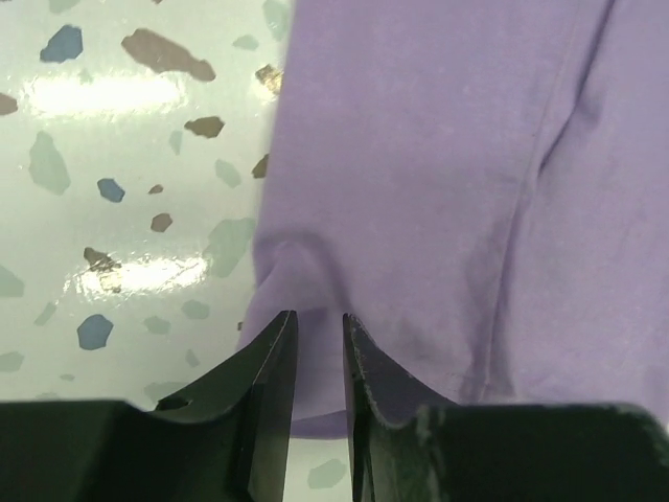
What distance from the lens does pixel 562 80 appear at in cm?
16.7

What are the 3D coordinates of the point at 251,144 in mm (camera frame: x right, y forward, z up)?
(-34, 153, 41)

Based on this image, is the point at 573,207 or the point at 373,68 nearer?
the point at 373,68

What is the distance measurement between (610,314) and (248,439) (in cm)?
19.4

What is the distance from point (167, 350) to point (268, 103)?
0.348ft

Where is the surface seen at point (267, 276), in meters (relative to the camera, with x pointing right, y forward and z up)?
(-0.030, 0.166, -0.009)

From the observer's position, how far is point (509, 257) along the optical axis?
18.3 centimetres

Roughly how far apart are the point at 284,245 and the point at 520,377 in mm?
130

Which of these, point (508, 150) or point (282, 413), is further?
point (508, 150)

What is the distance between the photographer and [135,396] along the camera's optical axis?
6.59 inches

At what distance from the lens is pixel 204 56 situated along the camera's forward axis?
5.66 inches

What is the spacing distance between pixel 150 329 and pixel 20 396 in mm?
57

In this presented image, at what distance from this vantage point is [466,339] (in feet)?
0.615

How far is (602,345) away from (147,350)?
21.2cm

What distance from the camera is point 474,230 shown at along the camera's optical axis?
177mm

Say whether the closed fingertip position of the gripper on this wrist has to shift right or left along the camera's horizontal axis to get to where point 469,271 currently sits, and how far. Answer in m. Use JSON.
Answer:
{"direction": "right", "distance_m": 0.065}

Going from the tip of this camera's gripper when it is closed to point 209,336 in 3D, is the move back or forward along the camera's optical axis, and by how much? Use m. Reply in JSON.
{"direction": "forward", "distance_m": 0.019}

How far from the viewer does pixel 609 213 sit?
185 mm

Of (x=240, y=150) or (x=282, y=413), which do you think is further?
(x=240, y=150)

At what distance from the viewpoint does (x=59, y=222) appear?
148mm

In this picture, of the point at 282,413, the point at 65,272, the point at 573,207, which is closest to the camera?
the point at 282,413

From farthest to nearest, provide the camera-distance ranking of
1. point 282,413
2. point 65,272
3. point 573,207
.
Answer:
point 573,207, point 65,272, point 282,413

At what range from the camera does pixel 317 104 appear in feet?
0.506

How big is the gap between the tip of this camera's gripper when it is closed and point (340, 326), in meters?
0.031

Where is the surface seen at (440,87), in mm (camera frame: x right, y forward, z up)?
(39, 161, 66)

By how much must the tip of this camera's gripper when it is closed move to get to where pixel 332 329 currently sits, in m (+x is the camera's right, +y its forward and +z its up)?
(0.005, 0.029, -0.008)
